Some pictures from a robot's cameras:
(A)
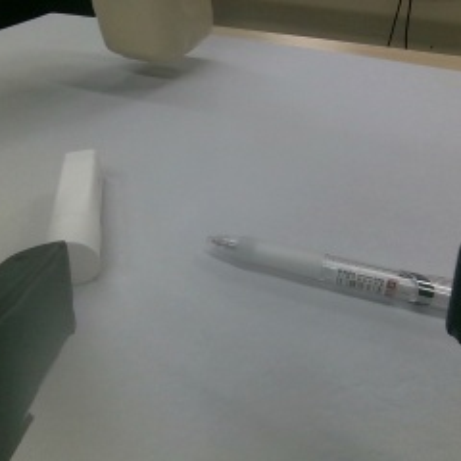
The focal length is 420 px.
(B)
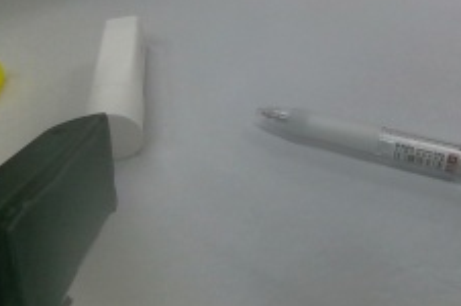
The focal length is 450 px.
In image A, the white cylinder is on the left.
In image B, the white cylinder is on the left.
